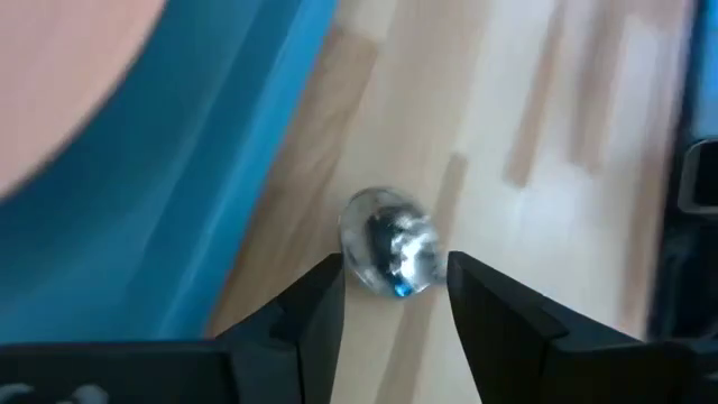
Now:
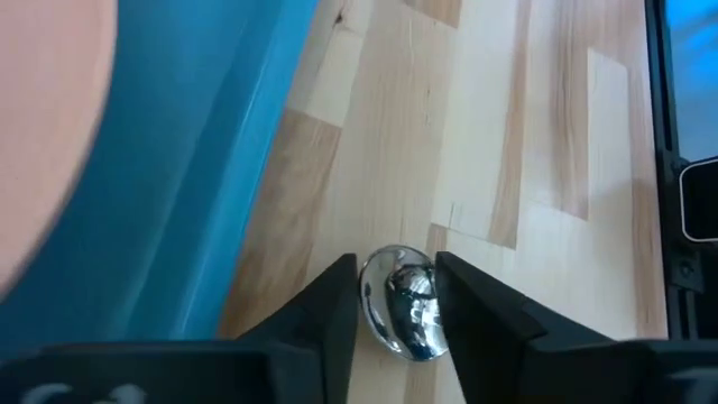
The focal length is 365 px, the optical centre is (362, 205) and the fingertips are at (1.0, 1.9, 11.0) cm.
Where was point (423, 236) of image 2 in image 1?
[443, 166]
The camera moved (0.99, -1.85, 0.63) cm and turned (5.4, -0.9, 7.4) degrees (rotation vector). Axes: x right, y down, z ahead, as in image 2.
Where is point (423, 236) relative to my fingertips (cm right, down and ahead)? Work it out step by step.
In image 1: (443, 166)
Lens distortion: small
With the camera's turn undone = (443, 166) rotated by (-5.4, 0.9, -7.4) degrees = (445, 190)
Parallax in y = 190 − 236 = -46 px
Pixels from centre = 190 − 205 = -15 px
Depth = (focal length × move down − pixels from centre × move ahead) ÷ parallax = (365 × (-1.85) − (-15) × 0.63) ÷ (-46) = (-675.25 − (-9.45)) ÷ (-46) = -665.8 ÷ (-46) = 14.5 cm
Right of the camera = (x − centre x) × depth ÷ focal length = (423 − 362) × 14.5 ÷ 365 = 2.4 cm
Down from the camera = (y − centre y) × depth ÷ focal length = (236 − 205) × 14.5 ÷ 365 = 1.2 cm
From the fingertips = (right, down, depth) − fingertips = (2.4, 1.2, 14.5) − (1.0, 1.9, 11.0) = (1.4, -0.7, 3.5) cm
Between the fingers? no
